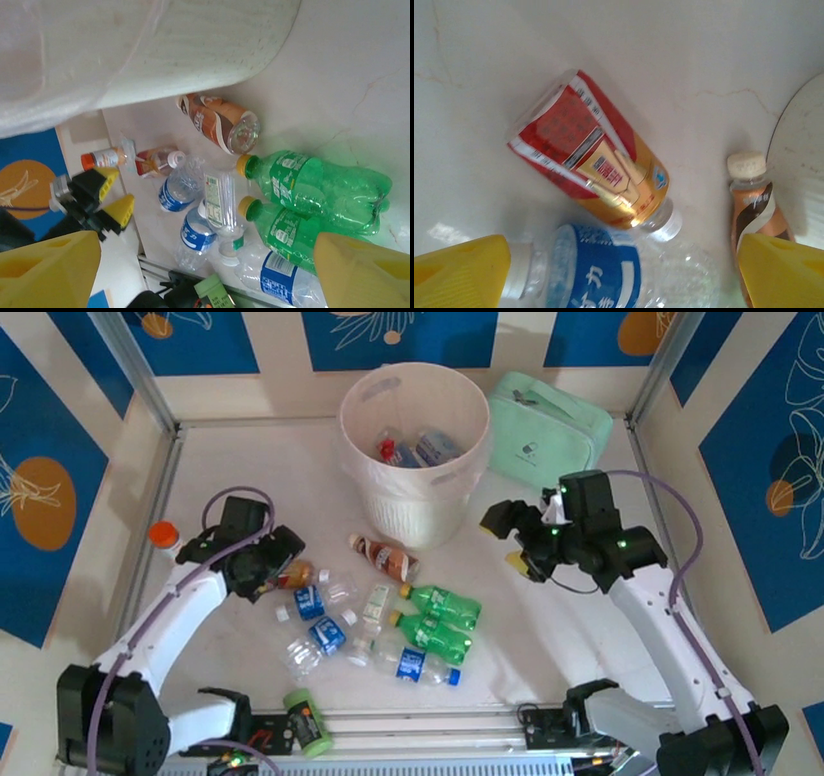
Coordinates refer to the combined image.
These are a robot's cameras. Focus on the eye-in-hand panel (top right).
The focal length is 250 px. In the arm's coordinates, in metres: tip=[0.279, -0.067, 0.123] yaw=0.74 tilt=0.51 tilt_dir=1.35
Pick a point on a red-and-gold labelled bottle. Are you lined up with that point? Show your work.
Red-and-gold labelled bottle: at (594, 154)
Where the gripper would land: (582, 201)
Error right in the picture ≈ 0.005 m
Error up in the picture ≈ 0.028 m
Picture right, in the arm's axes = (cos(yaw), sin(yaw)) = (cos(0.74), sin(0.74)) = (0.738, 0.674)
Picture up, in the arm's axes = (-sin(yaw), cos(yaw)) = (-0.674, 0.738)
Move = error right × picture right + error up × picture up = 0.005 × (0.738, 0.674) + 0.028 × (-0.674, 0.738) = (-0.015, 0.024) m
Goal = tip + move = (0.279, -0.067) + (-0.015, 0.024) = (0.264, -0.043) m
Length of the move = √((-0.015)² + 0.024²) = 0.028 m
Lined up (within 0.02 m)? 0.028 ≥ 0.02, so no
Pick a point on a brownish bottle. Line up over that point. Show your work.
Brownish bottle: at (752, 198)
Where the gripper would land: (582, 201)
Error right in the picture ≈ 0.161 m
Error up in the picture ≈ -0.029 m
Picture right, in the arm's axes = (cos(yaw), sin(yaw)) = (cos(0.74), sin(0.74)) = (0.738, 0.674)
Picture up, in the arm's axes = (-sin(yaw), cos(yaw)) = (-0.674, 0.738)
Move = error right × picture right + error up × picture up = 0.161 × (0.738, 0.674) + (-0.029) × (-0.674, 0.738) = (0.138, 0.087) m
Goal = tip + move = (0.279, -0.067) + (0.138, 0.087) = (0.417, 0.020) m
Length of the move = √(0.138² + 0.087²) = 0.163 m
Lined up to begin with (within 0.02 m)? 0.163 ≥ 0.02, so no
